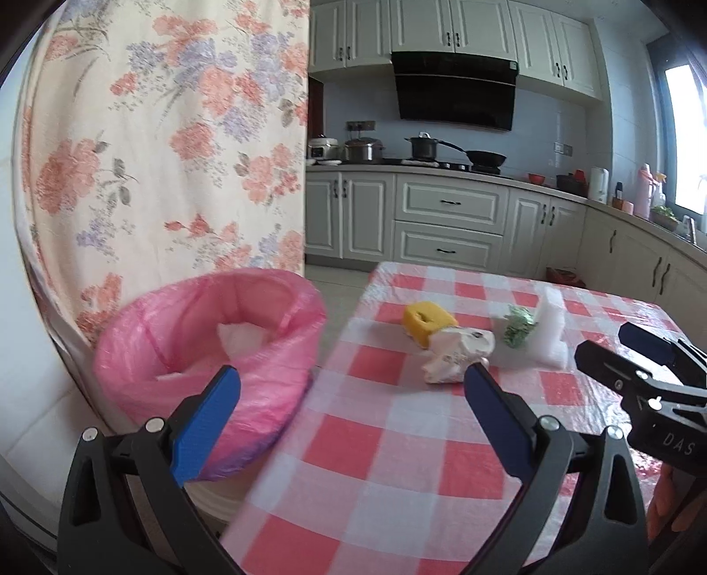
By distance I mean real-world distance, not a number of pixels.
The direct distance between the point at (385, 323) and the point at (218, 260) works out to 33.6cm.
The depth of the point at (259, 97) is 46.5cm.
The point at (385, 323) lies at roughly 37.6cm from the camera.
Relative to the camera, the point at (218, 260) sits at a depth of 47.9cm.
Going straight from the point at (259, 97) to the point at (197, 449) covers 64.0cm.
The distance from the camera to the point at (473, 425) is 21.7cm.
